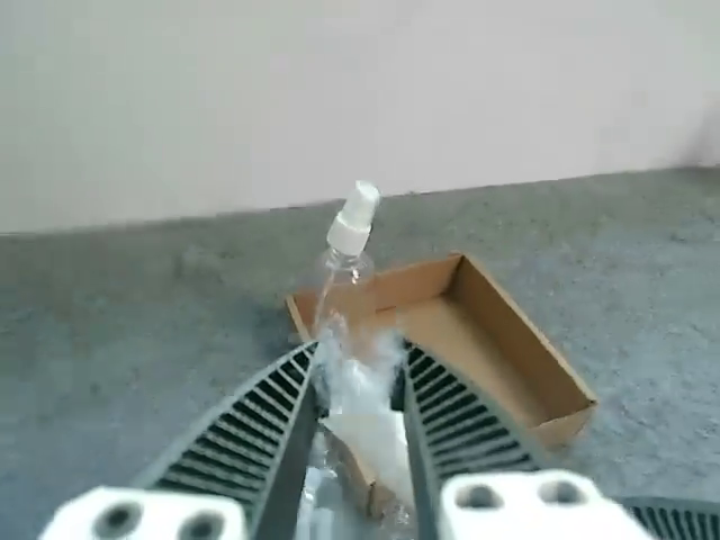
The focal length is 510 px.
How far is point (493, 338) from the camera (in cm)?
38.7
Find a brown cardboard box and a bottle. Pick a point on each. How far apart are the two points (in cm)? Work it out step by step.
Brown cardboard box: at (446, 303), depth ≈ 41.7 cm
Bottle: at (345, 269), depth ≈ 31.1 cm
Difference in the image plane ≈ 8.4 cm
Depth difference = 41.7 - 31.1 = 10.6 cm
Distance = √(difference in the image plane² + depth difference²) = √(8.4² + 10.6²) = 13.5 cm
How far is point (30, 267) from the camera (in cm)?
43.9
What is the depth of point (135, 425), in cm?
32.8
